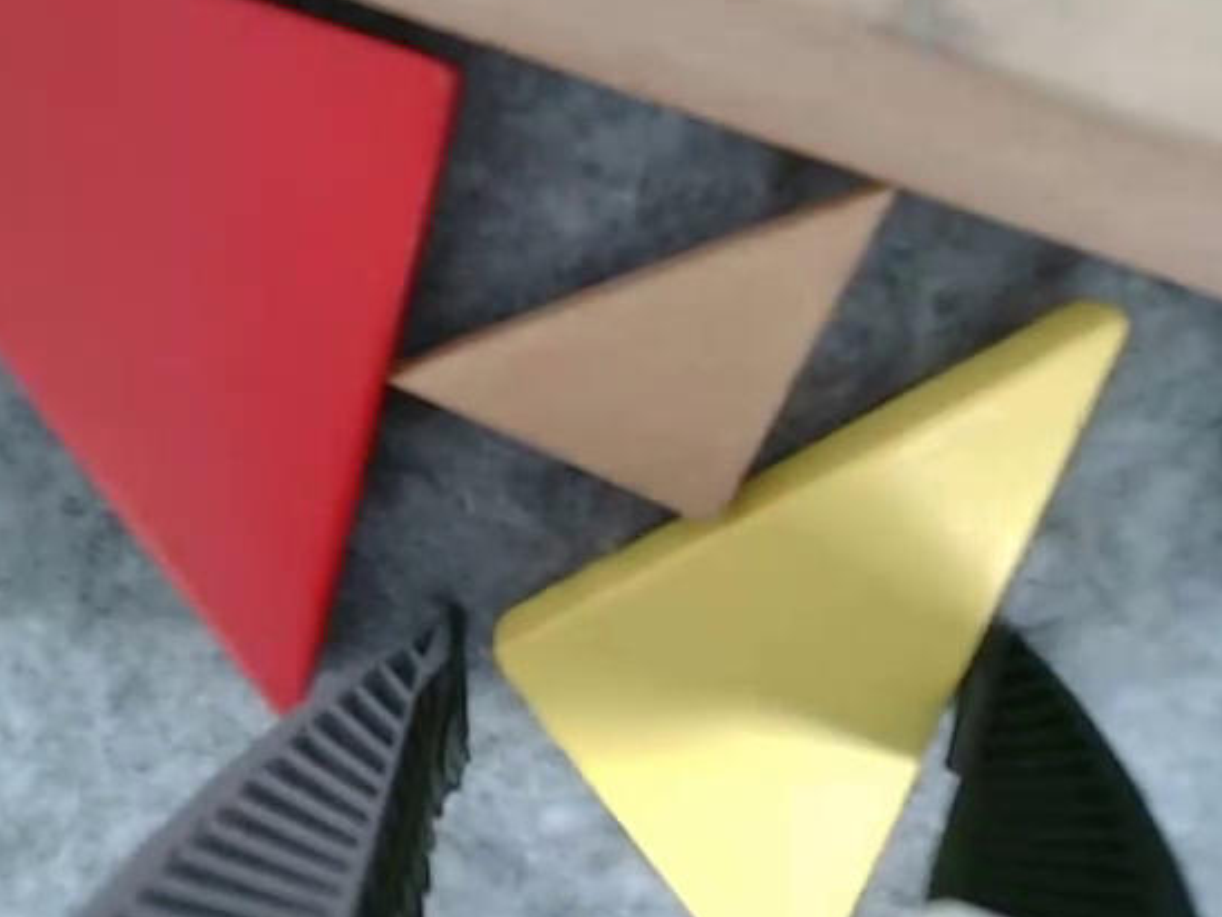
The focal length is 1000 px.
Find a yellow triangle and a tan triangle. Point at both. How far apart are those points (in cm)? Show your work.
Yellow triangle: at (803, 657), depth ≈ 11.5 cm
Tan triangle: at (650, 389), depth ≈ 9.9 cm
Difference in the image plane ≈ 3.4 cm
Depth difference = 11.5 - 9.9 = 1.6 cm
Distance = √(difference in the image plane² + depth difference²) = √(3.4² + 1.6²) = 3.8 cm
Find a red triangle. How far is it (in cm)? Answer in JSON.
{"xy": [183, 257], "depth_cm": 9.1}
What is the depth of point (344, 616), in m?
0.121
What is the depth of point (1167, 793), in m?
0.130
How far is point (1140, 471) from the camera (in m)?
0.111
